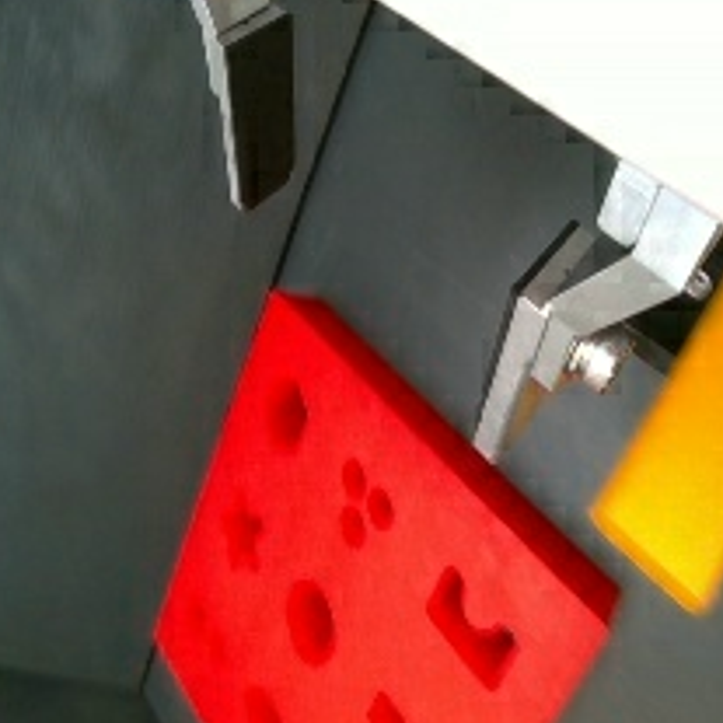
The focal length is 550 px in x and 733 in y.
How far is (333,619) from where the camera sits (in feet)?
1.15

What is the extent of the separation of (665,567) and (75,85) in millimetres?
365

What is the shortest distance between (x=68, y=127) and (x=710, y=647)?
42.0 centimetres

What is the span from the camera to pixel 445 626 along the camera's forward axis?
284mm

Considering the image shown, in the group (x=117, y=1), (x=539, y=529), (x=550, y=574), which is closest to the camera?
(x=550, y=574)

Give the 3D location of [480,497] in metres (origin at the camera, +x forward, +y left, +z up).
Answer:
(0.273, -0.059, -0.051)

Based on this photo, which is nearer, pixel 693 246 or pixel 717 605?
pixel 693 246

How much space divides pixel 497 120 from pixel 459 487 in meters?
0.16

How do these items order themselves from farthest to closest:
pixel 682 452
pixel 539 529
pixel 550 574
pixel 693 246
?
pixel 539 529 > pixel 550 574 > pixel 682 452 > pixel 693 246

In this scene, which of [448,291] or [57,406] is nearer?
[448,291]

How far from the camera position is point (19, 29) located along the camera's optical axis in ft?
1.05

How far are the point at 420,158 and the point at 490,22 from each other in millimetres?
275

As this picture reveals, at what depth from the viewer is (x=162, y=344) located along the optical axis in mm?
397

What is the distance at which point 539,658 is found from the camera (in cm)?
25.4

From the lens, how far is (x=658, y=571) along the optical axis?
0.608 feet

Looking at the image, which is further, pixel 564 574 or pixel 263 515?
pixel 263 515

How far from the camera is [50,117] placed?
33.8cm

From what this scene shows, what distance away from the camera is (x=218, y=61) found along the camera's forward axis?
14.9 cm

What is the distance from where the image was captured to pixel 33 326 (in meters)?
0.37

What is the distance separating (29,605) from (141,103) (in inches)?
12.84

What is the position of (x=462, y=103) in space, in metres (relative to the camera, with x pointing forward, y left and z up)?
(0.331, -0.059, 0.114)

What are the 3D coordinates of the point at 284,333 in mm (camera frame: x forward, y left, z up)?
(337, 48, 13)

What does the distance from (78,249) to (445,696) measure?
0.31 m
